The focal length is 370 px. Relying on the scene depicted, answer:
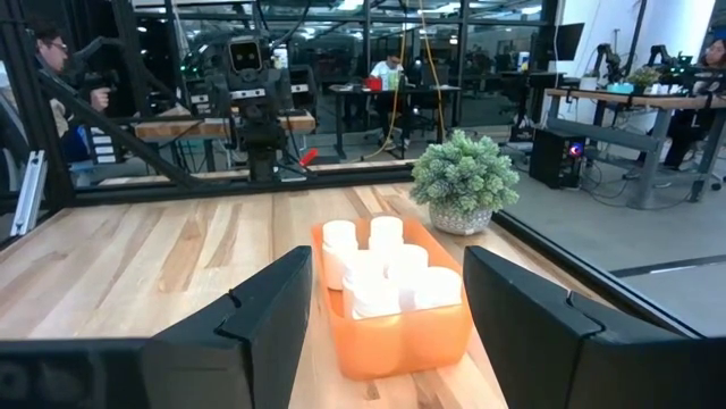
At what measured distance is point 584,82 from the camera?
3402 mm

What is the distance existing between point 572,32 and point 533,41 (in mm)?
501

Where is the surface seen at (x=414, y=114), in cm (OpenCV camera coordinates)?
(61.9, -101.0, 416.4)

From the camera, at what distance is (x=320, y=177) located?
2.584 feet

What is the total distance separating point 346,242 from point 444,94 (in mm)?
4075

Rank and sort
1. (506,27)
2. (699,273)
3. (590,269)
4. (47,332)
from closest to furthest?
(47,332) → (590,269) → (699,273) → (506,27)

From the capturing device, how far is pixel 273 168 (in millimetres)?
749

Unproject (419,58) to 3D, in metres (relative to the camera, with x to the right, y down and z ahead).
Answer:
(0.665, -1.625, 4.118)

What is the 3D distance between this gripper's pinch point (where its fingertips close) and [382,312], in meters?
0.204

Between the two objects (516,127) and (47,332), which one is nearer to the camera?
(47,332)

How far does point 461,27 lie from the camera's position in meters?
4.063

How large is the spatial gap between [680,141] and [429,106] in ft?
7.484

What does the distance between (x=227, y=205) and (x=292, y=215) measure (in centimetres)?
13.6

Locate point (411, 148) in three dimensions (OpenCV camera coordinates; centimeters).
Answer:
(56.0, -60.4, 402.2)

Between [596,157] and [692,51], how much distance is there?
1501 millimetres

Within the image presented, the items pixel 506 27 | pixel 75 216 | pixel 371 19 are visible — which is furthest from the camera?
pixel 506 27

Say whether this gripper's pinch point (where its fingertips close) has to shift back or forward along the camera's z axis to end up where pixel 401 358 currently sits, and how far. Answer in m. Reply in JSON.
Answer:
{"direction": "forward", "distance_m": 0.188}

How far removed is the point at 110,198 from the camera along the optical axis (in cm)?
69.0

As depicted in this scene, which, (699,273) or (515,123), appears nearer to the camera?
(699,273)

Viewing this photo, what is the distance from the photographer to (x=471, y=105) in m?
4.473

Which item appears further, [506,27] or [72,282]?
[506,27]

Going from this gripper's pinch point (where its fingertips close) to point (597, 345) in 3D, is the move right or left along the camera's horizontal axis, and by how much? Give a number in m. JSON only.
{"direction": "right", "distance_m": 0.027}

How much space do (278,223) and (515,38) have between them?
180.74 inches

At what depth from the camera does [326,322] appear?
379 millimetres

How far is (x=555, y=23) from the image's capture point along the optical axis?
4.195 meters

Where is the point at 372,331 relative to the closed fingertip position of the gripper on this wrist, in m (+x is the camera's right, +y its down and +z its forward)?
(-0.001, 0.078, 0.170)

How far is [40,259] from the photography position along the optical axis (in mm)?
496
